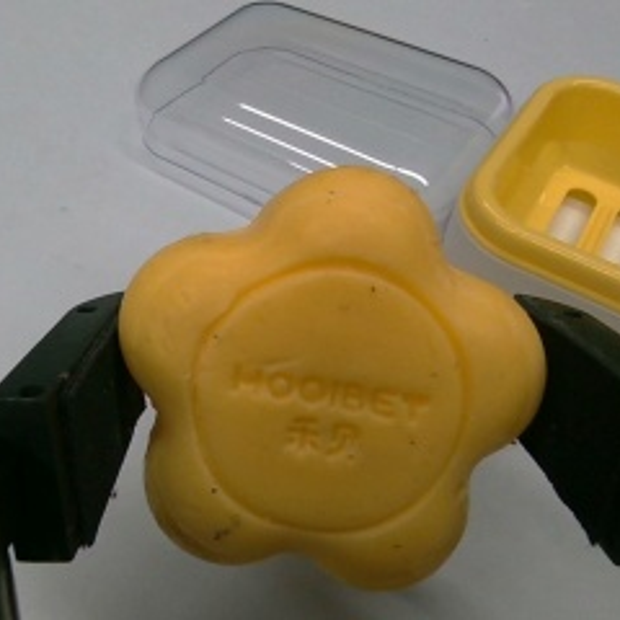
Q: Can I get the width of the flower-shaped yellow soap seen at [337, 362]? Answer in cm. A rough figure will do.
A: Close to 5 cm.
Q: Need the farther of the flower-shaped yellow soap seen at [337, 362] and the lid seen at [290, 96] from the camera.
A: Probably the lid.
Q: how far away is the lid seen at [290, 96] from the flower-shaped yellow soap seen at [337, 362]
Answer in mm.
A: Best guess: 201 mm.
